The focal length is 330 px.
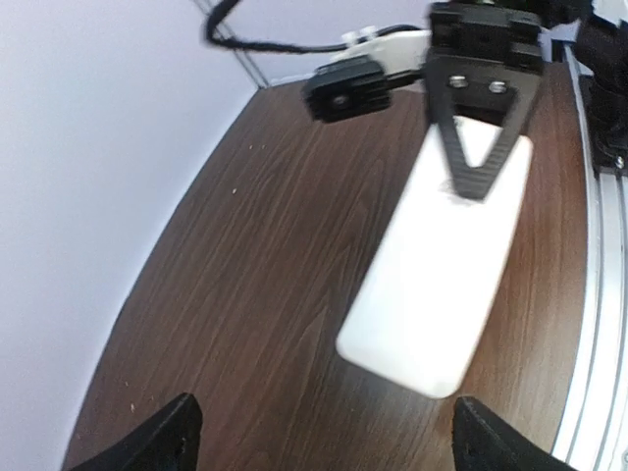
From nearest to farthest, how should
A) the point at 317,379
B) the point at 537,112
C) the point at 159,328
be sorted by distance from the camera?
1. the point at 317,379
2. the point at 537,112
3. the point at 159,328

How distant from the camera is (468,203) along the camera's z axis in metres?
0.14

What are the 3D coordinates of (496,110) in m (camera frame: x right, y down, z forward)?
(0.093, -0.072, 0.150)

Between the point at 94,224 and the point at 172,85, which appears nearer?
the point at 94,224

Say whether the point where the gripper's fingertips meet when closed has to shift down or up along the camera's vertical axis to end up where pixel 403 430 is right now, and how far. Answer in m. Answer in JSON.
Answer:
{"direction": "down", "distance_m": 0.118}

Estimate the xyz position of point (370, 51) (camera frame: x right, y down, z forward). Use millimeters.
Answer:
(30, -123, 183)

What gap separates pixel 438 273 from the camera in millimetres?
133

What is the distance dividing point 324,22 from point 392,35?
1.770ft

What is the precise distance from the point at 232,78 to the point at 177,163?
26.8 centimetres

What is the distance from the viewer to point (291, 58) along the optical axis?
2.340ft

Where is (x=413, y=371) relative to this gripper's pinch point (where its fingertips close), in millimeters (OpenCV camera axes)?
(35, -3, 29)

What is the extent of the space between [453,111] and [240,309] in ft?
1.19

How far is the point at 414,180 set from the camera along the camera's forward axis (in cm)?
15.3

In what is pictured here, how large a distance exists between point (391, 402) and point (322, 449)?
0.281ft

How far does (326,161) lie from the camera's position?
50.4cm

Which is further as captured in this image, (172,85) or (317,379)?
(172,85)

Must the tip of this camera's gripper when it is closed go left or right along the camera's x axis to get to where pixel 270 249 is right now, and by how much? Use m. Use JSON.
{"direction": "left", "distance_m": 0.074}

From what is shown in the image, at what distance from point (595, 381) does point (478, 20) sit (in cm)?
29.5

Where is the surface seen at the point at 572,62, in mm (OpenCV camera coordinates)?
(413, -302, 379)

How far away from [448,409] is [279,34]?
2.583 feet

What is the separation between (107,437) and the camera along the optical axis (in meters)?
0.42

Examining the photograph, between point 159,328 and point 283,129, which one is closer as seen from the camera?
point 159,328

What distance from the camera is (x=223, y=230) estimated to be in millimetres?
534

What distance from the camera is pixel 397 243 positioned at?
0.471 feet

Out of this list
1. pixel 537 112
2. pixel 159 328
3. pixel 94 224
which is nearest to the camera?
pixel 537 112

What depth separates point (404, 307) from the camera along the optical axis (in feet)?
0.43

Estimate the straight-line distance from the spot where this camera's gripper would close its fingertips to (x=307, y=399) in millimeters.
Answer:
257
